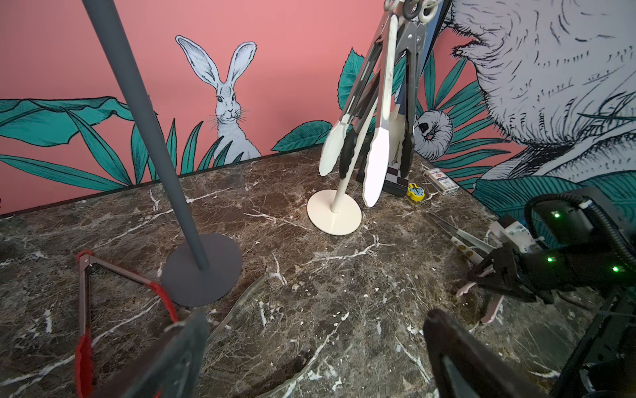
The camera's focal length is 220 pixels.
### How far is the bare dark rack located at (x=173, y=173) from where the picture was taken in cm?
27.6 cm

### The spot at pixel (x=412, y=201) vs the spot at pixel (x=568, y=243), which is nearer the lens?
The spot at pixel (x=568, y=243)

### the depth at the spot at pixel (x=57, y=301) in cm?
35.9 cm

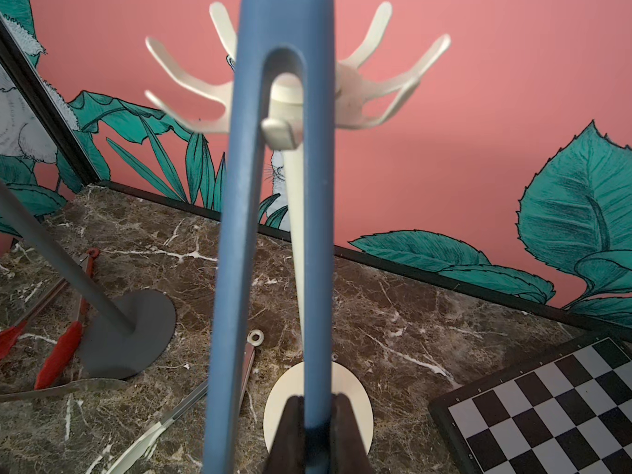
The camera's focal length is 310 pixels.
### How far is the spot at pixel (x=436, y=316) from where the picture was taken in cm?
49.6 cm

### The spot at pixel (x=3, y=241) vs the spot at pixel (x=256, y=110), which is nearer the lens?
The spot at pixel (x=256, y=110)

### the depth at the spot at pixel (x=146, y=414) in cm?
41.5 cm

